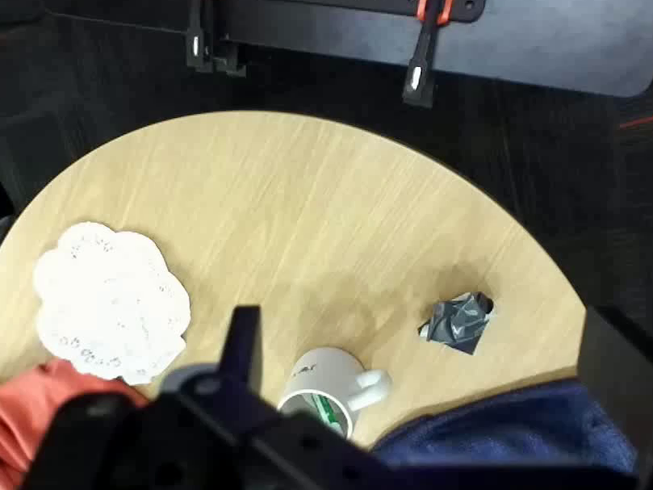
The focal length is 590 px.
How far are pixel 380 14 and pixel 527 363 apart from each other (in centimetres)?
43.2

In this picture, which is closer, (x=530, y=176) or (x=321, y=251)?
(x=321, y=251)

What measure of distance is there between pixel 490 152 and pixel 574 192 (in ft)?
0.708

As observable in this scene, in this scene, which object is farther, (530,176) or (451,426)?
(530,176)

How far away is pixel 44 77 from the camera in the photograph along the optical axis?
158.3cm

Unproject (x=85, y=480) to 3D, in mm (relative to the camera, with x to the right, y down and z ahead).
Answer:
(-36, 35, 87)

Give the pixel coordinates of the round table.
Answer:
[271,211]

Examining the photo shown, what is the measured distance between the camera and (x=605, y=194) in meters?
1.406

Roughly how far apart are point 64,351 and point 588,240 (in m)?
1.182

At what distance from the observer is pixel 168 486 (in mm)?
112

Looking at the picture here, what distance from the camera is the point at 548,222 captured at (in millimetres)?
1446

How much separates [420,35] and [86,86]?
1.206 meters

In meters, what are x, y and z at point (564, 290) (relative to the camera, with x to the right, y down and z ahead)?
(0.269, 0.052, 0.678)

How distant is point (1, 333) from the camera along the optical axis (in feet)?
2.742

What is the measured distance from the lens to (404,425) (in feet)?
2.469

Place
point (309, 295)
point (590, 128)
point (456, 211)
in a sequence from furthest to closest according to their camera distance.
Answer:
point (590, 128)
point (309, 295)
point (456, 211)

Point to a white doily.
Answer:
(110, 303)

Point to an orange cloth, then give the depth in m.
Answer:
(33, 400), 0.829 m

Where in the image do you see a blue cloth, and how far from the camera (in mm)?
(513,429), 700 mm

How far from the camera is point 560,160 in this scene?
55.28 inches

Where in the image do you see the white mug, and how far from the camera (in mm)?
[327, 372], 691 mm

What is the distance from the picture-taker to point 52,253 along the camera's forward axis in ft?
2.562

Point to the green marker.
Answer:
(324, 410)
